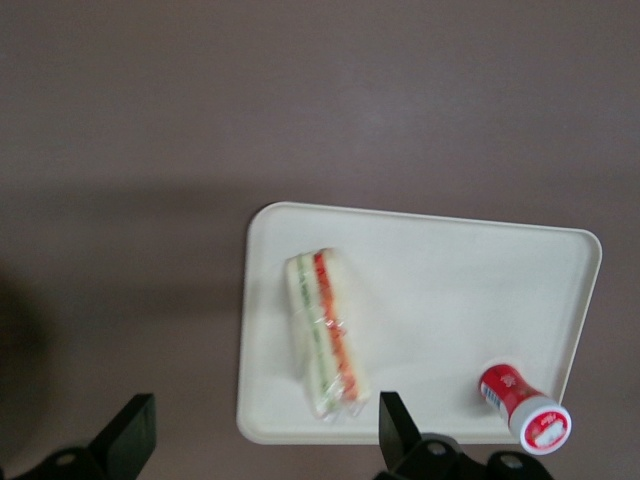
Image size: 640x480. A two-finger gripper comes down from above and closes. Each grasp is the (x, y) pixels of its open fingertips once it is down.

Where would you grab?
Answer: [[498, 434], [553, 385]]

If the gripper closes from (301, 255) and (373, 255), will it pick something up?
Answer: No

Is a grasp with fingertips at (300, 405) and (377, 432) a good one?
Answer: No

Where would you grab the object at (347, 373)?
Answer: [[292, 379], [376, 367]]

